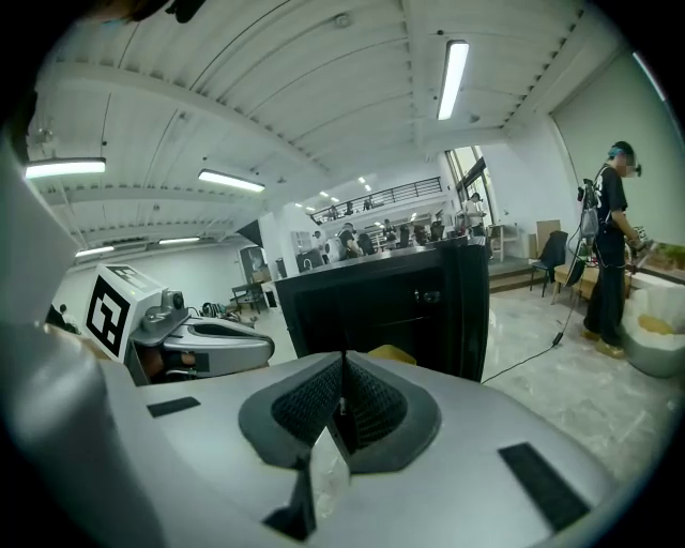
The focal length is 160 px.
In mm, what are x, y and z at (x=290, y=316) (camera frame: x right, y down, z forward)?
(-118, 97, 340)

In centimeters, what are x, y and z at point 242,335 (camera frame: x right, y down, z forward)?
(-11.9, 7.4, 16.4)

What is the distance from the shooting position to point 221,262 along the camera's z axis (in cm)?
446.5

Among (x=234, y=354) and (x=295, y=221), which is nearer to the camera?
(x=234, y=354)

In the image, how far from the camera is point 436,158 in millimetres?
4498

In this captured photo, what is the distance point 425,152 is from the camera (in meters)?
2.52

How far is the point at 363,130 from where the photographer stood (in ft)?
6.71

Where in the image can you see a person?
(608, 247)

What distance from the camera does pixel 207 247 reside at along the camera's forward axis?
4.20m

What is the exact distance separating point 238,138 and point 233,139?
0.192ft

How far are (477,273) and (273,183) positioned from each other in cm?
378.6

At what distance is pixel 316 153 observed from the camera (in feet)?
7.94

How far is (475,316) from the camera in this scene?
23.1 centimetres

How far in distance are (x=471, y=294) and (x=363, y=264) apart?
0.649ft

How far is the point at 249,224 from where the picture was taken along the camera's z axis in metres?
4.57

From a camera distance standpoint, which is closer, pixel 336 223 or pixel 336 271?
pixel 336 271

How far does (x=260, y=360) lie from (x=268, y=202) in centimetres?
459.8
